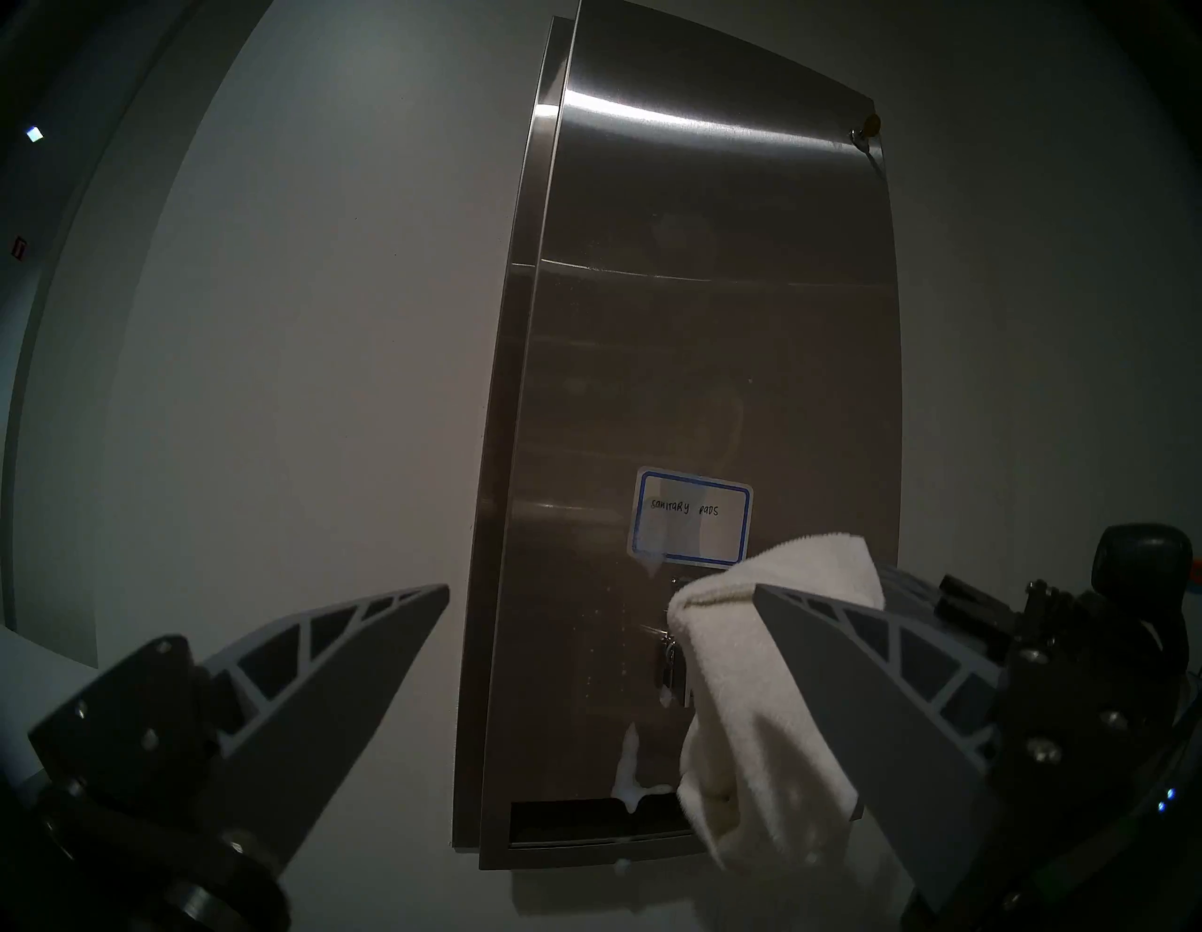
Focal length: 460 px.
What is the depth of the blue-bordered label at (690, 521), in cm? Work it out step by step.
Actual span ≈ 5.8 cm
Opposite edges: (685, 564), (696, 476)
Span in pixels = sqrt((696 - 685)^2 + (564 - 476)^2) = 89 px
Depth = focal length * actual span / span in pixels = 460 * 5.8 / 89 = 30.0 cm
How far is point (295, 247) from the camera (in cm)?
33.6
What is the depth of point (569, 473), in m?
0.283
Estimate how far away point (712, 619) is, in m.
0.168
